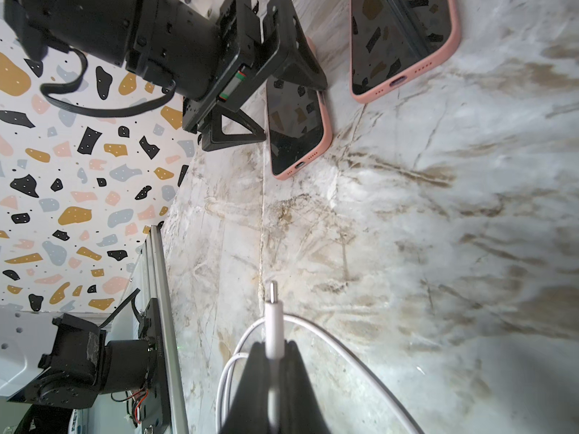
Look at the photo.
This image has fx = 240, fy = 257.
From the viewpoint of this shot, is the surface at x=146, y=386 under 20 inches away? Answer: Yes.
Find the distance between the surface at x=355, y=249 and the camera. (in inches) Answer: It's roughly 7 inches from the lens.
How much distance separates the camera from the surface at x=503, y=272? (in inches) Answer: Somewhere near 5 inches.
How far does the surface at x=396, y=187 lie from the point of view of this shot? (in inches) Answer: It's about 7 inches away.
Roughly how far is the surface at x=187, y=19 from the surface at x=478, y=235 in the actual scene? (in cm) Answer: Straight line: 22 centimetres.
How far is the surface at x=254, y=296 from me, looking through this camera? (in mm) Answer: About 239 millimetres.
